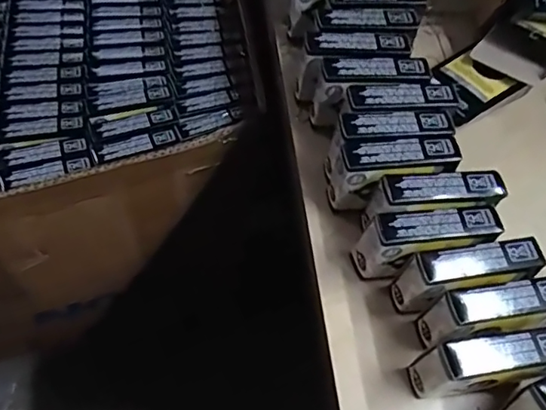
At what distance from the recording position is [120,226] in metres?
0.502

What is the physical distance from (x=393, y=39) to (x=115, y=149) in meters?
0.232

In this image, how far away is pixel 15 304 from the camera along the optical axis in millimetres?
577

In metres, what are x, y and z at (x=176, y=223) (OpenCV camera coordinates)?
(-0.097, 0.019, 0.538)

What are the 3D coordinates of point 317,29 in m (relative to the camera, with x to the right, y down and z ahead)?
(0.031, -0.122, 0.369)

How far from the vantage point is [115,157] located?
0.428 m

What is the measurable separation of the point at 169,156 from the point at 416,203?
0.699 feet

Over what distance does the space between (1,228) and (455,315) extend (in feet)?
1.154

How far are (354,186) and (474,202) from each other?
71 millimetres

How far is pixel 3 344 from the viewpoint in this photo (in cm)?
70.7

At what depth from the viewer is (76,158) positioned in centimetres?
42.8

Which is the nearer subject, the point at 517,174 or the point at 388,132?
the point at 388,132

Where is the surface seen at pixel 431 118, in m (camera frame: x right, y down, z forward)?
(0.100, -0.055, 0.336)

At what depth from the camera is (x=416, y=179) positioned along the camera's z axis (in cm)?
31.3

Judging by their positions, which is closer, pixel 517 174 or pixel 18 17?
pixel 517 174

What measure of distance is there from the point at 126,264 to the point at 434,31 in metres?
0.382

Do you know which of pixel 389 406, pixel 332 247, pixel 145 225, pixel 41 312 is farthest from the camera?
pixel 41 312

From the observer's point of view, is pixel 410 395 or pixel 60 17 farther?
pixel 60 17

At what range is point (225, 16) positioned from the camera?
535 mm

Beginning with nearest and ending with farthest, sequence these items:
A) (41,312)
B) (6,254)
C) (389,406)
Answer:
1. (389,406)
2. (6,254)
3. (41,312)

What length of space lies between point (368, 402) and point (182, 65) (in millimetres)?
334

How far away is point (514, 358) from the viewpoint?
0.895 feet

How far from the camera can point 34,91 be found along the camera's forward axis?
460 millimetres
